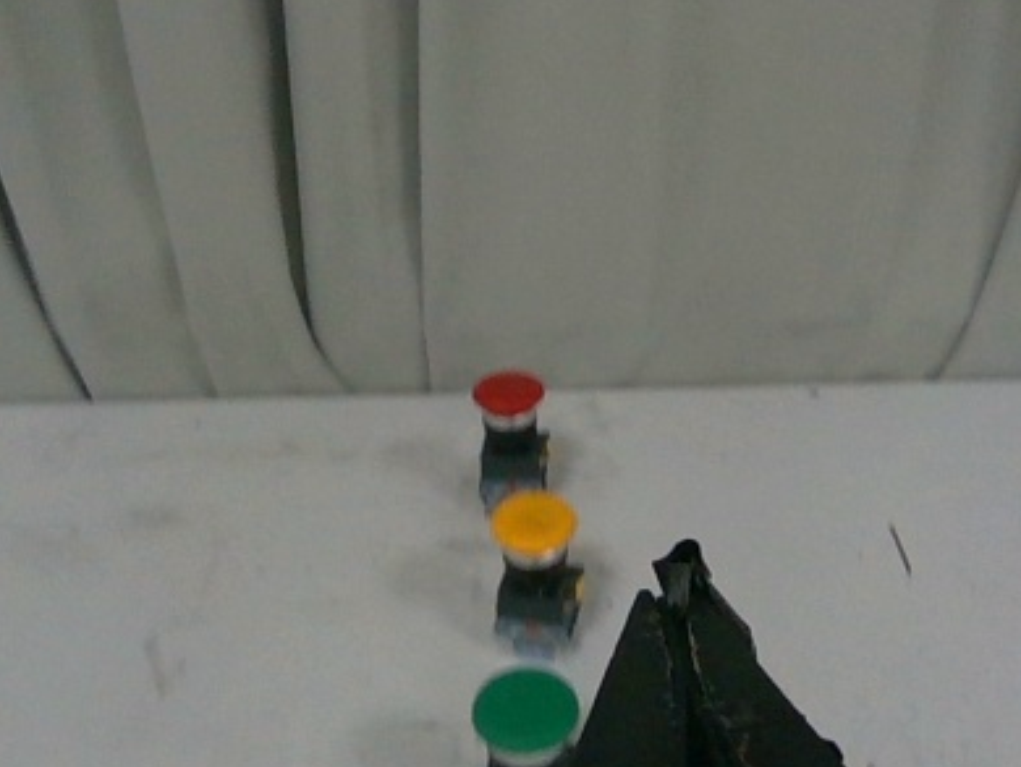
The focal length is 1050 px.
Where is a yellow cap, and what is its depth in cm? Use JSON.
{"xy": [532, 522], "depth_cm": 46.2}
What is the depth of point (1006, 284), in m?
0.629
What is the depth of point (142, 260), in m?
0.626
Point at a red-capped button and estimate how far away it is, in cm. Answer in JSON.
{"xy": [509, 396], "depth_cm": 55.2}
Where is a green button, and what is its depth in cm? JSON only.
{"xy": [527, 705], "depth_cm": 37.0}
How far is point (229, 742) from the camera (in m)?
0.456
